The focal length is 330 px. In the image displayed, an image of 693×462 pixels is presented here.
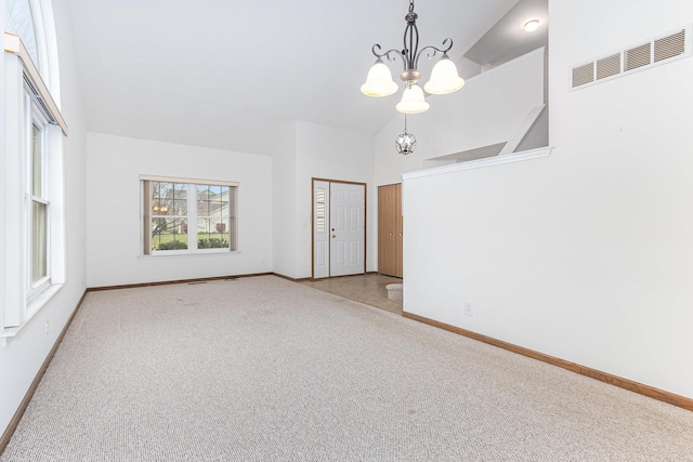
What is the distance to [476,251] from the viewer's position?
3.23 m

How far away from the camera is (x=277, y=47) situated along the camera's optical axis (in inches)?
183

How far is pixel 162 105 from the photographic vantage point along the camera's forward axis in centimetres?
524

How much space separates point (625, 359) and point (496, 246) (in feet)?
3.94

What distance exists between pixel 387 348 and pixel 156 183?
5382mm

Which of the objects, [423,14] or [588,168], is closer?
[588,168]

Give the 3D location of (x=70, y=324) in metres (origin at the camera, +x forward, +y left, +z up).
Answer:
(3.73, 3.07, -1.04)

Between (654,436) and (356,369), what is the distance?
1743 mm

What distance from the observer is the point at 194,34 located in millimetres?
4195

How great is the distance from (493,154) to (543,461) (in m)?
5.05

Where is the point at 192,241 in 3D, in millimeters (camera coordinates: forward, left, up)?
(6578, 3038, -213)

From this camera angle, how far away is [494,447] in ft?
5.45

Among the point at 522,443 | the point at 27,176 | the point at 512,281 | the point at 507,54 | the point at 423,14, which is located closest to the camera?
the point at 522,443

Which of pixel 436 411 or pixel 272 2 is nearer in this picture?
pixel 436 411

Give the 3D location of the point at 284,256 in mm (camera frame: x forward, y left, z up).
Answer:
(6902, 1286, -537)

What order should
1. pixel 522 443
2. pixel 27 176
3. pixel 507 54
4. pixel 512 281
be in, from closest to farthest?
pixel 522 443
pixel 27 176
pixel 512 281
pixel 507 54

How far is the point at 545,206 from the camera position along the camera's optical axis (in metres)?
2.73

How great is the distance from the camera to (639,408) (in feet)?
6.68

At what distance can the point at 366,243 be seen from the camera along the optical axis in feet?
24.5

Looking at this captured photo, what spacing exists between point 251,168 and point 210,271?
7.52 ft

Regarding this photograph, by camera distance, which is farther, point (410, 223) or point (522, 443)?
point (410, 223)

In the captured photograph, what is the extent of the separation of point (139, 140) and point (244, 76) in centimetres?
242

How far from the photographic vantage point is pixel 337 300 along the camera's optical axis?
493 cm
